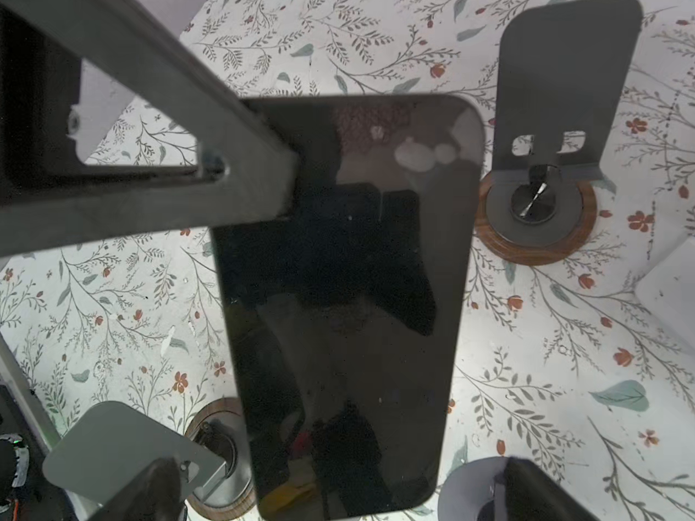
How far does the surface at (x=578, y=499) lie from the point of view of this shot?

Depth: 9.7 inches.

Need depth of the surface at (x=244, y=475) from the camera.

The camera is 12.1 inches from the surface at (x=244, y=475).

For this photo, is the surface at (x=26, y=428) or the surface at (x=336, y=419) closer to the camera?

The surface at (x=336, y=419), it seems.

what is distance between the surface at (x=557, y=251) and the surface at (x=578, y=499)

6.5 inches or so.

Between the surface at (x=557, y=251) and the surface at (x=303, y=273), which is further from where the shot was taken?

Probably the surface at (x=557, y=251).

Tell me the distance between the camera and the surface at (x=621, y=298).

Somewhere near 10.8 inches.

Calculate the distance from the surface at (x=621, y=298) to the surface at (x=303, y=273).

Approximately 11.0 inches.

